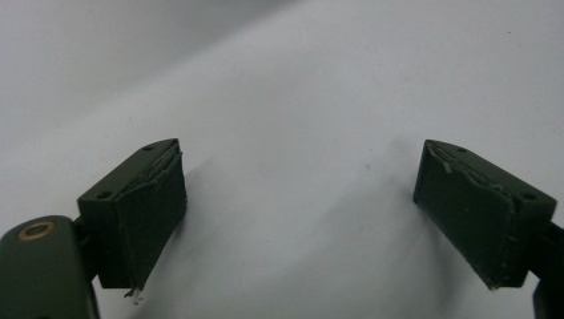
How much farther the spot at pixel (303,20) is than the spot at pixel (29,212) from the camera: 4.3 cm.
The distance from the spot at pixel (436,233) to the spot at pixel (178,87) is 11.4 cm.
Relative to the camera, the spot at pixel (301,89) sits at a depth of 12.3 cm.
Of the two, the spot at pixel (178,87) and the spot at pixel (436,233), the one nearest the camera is the spot at pixel (436,233).
